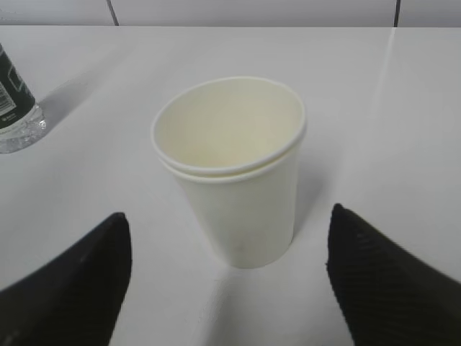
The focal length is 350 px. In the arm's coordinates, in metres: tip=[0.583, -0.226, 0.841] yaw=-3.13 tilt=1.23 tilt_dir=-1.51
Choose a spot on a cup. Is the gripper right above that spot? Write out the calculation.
Cup: at (227, 136)
Spot straight below the gripper: (250, 328)
Error right in the picture ≈ -0.003 m
Error up in the picture ≈ 0.083 m
Picture right, in the arm's axes = (cos(yaw), sin(yaw)) = (cos(-3.13), sin(-3.13)) = (-1.000, -0.012)
Picture up, in the arm's axes = (-sin(yaw), cos(yaw)) = (0.012, -1.000)
Move = error right × picture right + error up × picture up = -0.003 × (-1.000, -0.012) + 0.083 × (0.012, -1.000) = (0.004, -0.083) m
Goal = tip + move = (0.583, -0.226) + (0.004, -0.083) = (0.587, -0.309) m
Length of the move = √(0.004² + (-0.083)²) = 0.083 m
Lined up (within 0.02 m)? 0.083 ≥ 0.02, so no
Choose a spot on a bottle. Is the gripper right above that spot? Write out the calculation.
Bottle: at (23, 122)
Spot straight below the gripper: (250, 328)
Error right in the picture ≈ -0.199 m
Error up in the picture ≈ 0.196 m
Picture right, in the arm's axes = (cos(yaw), sin(yaw)) = (cos(-3.13), sin(-3.13)) = (-1.000, -0.012)
Picture up, in the arm's axes = (-sin(yaw), cos(yaw)) = (0.012, -1.000)
Move = error right × picture right + error up × picture up = -0.199 × (-1.000, -0.012) + 0.196 × (0.012, -1.000) = (0.201, -0.194) m
Goal = tip + move = (0.583, -0.226) + (0.201, -0.194) = (0.784, -0.420) m
Length of the move = √(0.201² + (-0.194)²) = 0.279 m
Lined up (within 0.02 m)? 0.279 ≥ 0.02, so no
